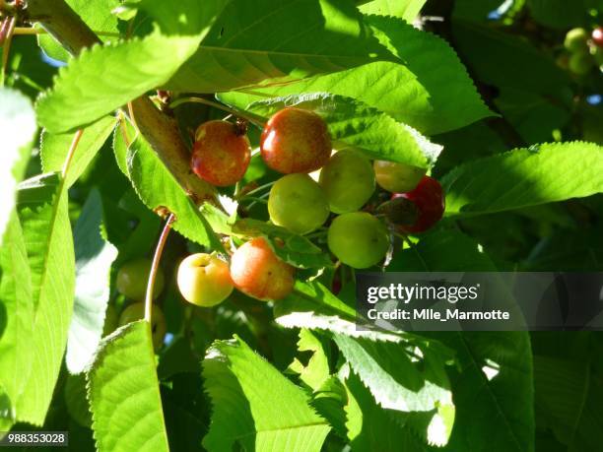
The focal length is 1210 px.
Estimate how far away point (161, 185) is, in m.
0.346
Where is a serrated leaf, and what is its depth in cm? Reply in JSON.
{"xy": [397, 84], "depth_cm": 36.9}
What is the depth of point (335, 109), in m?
0.340
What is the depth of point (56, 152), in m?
0.384
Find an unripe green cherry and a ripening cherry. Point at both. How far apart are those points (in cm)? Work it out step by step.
Unripe green cherry: at (347, 181), depth ≈ 34.5 cm
Ripening cherry: at (296, 142), depth ≈ 33.2 cm
Difference across the image ≈ 1.8 cm
Depth difference = 34.5 − 33.2 = 1.3 cm
Distance = √(difference across the image² + depth difference²) = √(1.8² + 1.3²) = 2.2 cm
